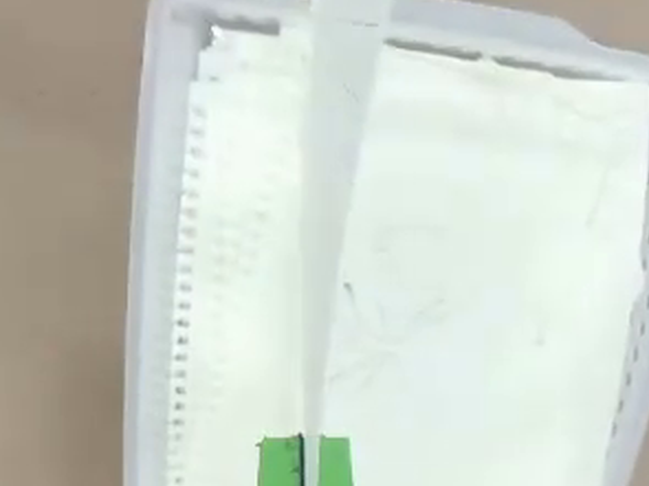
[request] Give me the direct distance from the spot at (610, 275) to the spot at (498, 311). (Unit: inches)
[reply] 2.0in
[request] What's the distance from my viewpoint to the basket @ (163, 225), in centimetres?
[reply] 30.5cm
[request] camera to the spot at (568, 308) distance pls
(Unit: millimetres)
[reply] 327mm
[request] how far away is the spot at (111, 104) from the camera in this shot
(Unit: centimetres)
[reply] 34.3cm
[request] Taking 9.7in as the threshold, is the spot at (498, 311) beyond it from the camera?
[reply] yes
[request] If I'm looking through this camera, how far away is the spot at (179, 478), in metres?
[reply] 0.365m
